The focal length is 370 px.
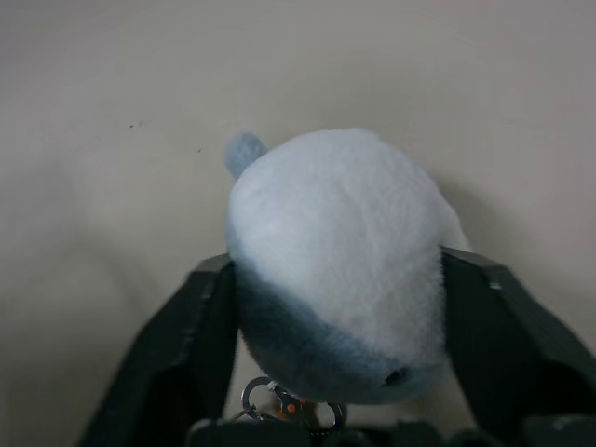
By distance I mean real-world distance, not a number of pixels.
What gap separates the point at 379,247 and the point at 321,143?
0.033 m

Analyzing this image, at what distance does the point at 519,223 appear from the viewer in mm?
135

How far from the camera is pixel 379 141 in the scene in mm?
101

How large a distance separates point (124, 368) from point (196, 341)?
12 millimetres

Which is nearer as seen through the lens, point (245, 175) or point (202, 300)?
point (202, 300)

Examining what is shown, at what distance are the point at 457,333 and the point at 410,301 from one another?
1.3 centimetres

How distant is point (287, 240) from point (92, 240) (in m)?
0.151

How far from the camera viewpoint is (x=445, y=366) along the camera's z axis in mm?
89

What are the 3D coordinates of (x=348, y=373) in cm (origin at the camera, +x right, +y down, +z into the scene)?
(1.2, 3.3, 8.1)

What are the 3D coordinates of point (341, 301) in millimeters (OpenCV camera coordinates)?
(10, 16, 78)

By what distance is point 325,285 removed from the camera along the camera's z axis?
78 millimetres

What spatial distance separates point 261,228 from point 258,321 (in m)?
0.022

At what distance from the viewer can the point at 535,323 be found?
0.066 metres

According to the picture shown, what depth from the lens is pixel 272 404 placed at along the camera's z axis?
0.135 metres

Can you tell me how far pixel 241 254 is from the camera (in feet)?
0.288

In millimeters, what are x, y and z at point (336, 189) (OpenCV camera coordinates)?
(10, -8, 86)

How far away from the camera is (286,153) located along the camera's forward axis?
10.0cm

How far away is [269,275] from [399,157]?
47 millimetres

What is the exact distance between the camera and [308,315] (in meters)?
0.079
